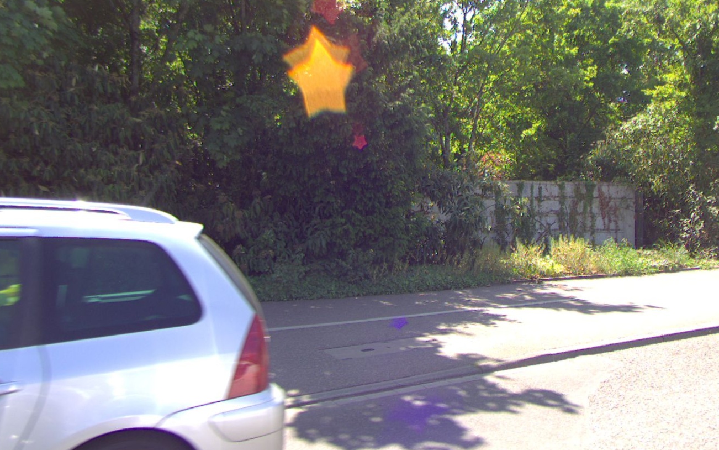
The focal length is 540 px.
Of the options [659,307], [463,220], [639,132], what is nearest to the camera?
[659,307]

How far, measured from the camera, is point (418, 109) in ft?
33.7

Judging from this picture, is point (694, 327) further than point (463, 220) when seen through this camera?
No

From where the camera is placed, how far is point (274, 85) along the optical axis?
9.05 m

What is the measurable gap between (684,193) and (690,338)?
511 inches

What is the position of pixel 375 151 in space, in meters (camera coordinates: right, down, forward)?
(0.31, -1.33, 10.21)

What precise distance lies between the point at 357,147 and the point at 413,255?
3379 mm

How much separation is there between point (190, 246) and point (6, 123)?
24.6 ft

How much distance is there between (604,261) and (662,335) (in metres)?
7.25

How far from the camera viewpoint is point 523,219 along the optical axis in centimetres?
1938

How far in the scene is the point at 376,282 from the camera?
389 inches

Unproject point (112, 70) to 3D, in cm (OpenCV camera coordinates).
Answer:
(-419, -252, 943)

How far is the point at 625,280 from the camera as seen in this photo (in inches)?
434

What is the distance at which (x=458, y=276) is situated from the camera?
10.7 m

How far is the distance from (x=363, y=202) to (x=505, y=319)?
15.5 ft

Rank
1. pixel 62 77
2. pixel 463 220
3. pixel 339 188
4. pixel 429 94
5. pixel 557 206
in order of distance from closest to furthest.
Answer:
pixel 62 77
pixel 429 94
pixel 339 188
pixel 463 220
pixel 557 206

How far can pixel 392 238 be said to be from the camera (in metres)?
10.5

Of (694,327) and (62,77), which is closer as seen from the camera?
(694,327)

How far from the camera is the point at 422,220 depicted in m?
11.5

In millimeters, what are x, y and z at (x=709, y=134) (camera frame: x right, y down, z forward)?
(12737, -3169, 19302)

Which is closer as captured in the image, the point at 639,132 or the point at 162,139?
the point at 162,139

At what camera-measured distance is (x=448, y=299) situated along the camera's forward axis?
8.31 metres

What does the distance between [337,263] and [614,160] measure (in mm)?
22247
